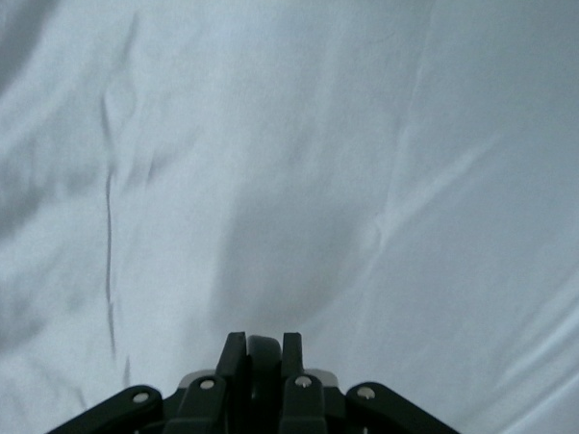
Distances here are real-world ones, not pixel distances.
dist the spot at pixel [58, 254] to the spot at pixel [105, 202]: 51 millimetres
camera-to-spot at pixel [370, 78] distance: 265 millimetres
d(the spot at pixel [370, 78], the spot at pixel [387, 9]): 48 millimetres
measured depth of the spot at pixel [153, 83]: 252 millimetres
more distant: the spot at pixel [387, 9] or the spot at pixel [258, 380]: the spot at pixel [387, 9]
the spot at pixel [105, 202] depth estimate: 262 millimetres
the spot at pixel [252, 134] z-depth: 264 millimetres
